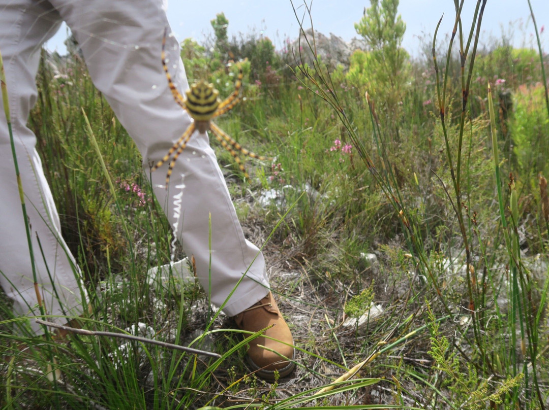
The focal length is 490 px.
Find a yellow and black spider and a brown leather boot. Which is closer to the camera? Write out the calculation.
Yellow and black spider: pixel (203, 116), depth ≈ 24.4 cm
Brown leather boot: pixel (277, 332), depth ≈ 100.8 cm
Comparison: 24.4 < 100.8
Answer: yellow and black spider
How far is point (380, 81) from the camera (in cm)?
134.9
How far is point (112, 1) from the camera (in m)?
0.339
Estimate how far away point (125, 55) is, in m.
0.343
